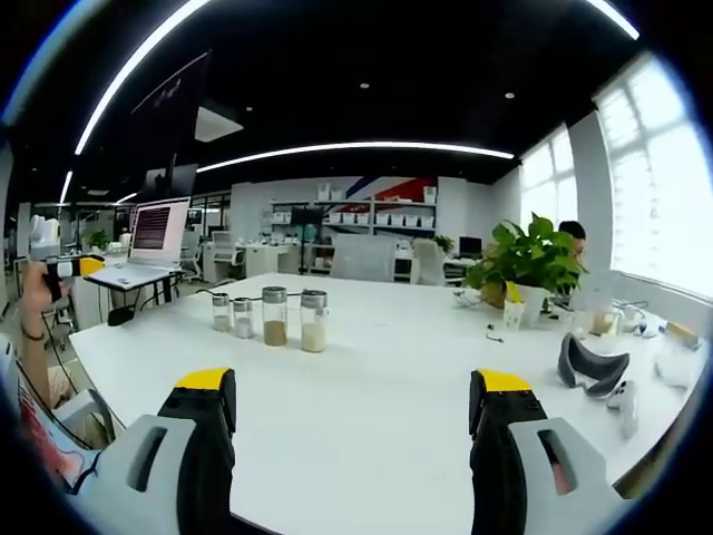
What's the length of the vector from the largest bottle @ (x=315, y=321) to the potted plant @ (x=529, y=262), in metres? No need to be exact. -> They're about 0.66 metres apart.
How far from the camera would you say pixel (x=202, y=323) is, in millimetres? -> Roughly 528 millimetres from the viewpoint.
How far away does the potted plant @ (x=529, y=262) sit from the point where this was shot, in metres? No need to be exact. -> Maybe 0.60 metres.
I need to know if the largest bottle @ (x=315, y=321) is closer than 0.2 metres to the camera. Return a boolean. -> False
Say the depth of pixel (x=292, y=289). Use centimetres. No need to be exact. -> Pixel (x=292, y=289) sits about 102 centimetres away.
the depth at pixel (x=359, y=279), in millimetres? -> It's about 1650 millimetres away.
